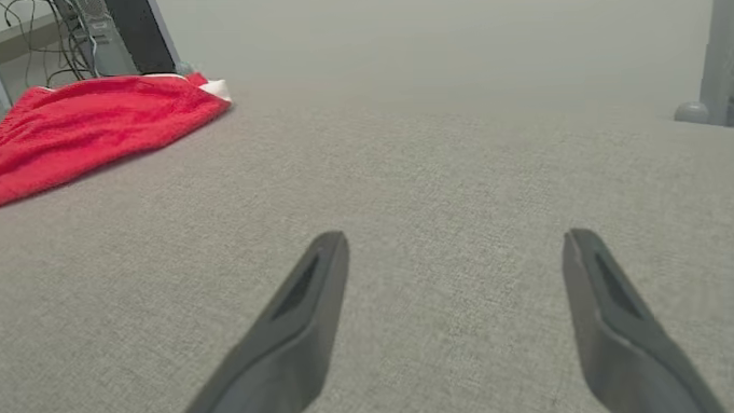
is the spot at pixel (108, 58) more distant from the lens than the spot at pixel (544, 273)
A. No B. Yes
B
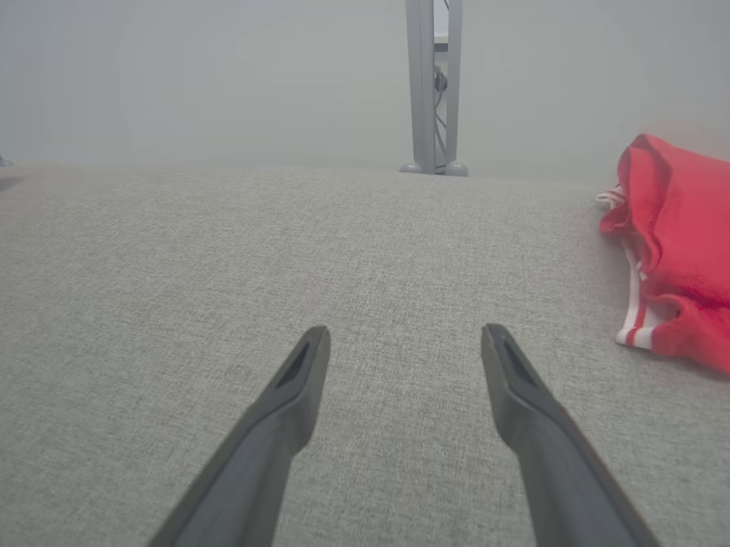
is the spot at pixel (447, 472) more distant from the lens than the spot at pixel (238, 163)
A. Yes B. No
B
